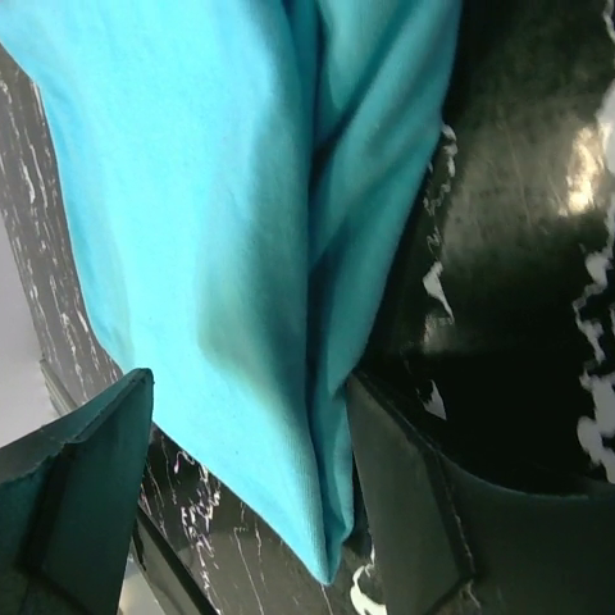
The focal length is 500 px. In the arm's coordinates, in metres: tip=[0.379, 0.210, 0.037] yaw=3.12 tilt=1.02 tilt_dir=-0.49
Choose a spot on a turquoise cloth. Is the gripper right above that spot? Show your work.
Turquoise cloth: pixel (245, 141)
Going straight down, the gripper lands at: (249, 378)
Error right in the image ≈ 0.013 m
Error up in the image ≈ 0.069 m
Image right, in the arm's axes = (cos(yaw), sin(yaw)) = (cos(3.12), sin(3.12)) = (-1.000, 0.022)
Image up, in the arm's axes = (-sin(yaw), cos(yaw)) = (-0.022, -1.000)
Move = error right * image right + error up * image up = 0.013 * (-1.000, 0.022) + 0.069 * (-0.022, -1.000) = (-0.015, -0.069) m
Target = tip + move = (0.379, 0.210) + (-0.015, -0.069) = (0.364, 0.141) m
Distance to move = sqrt((-0.015)^2 + (-0.069)^2) = 0.071 m
Lined up (within 0.02 m)? 0.071 >= 0.02, so no
